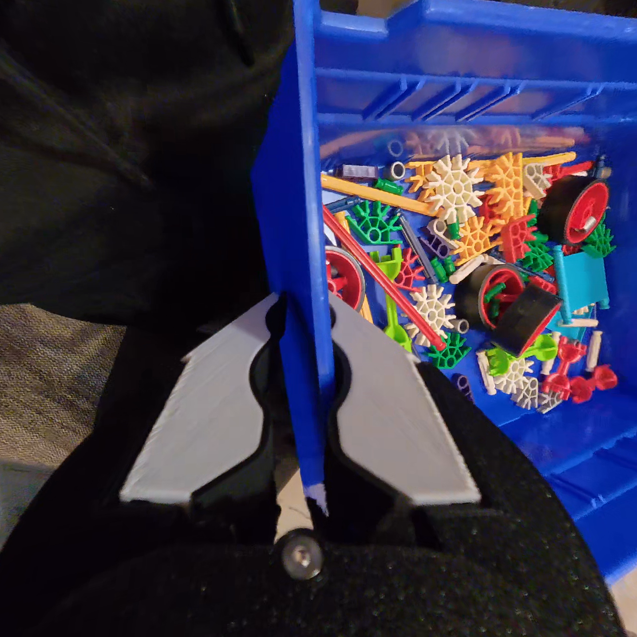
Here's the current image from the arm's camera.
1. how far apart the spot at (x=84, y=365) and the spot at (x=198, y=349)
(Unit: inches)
Estimated: 39.9 in.
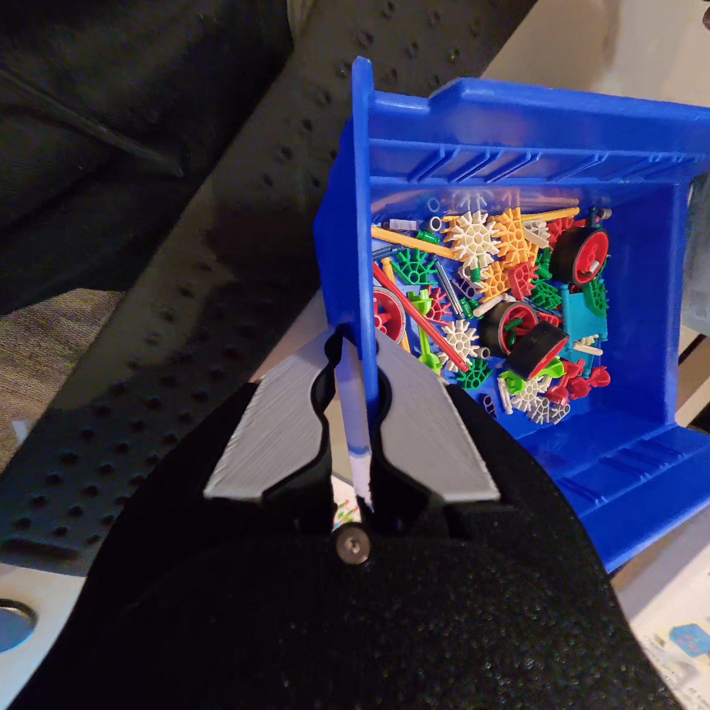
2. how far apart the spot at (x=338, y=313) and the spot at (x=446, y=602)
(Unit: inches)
Estimated: 4.4 in.
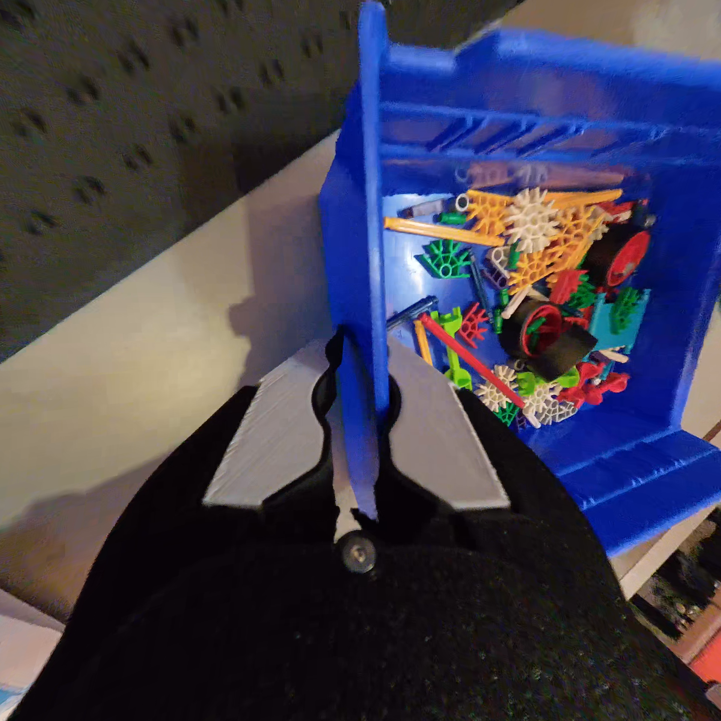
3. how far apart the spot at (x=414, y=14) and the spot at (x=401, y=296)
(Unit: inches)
Estimated: 5.0 in.
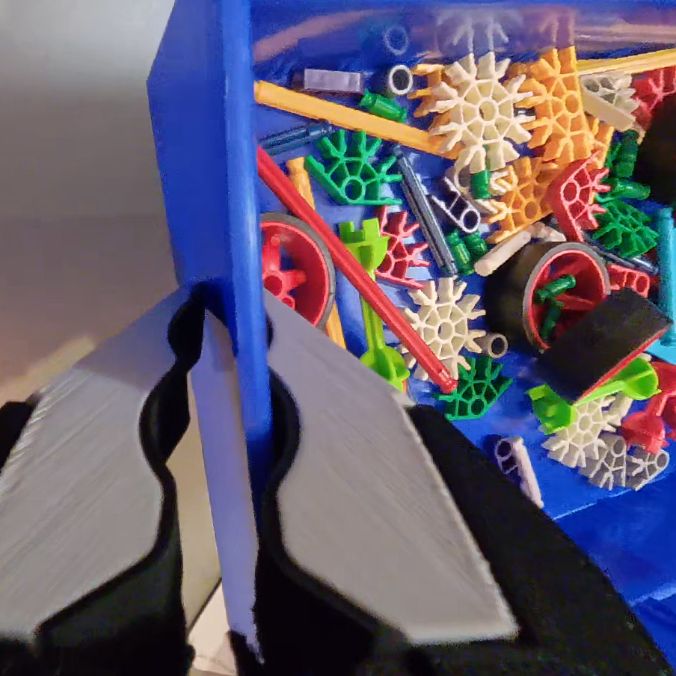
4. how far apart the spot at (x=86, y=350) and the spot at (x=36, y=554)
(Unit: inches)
Estimated: 9.4 in.
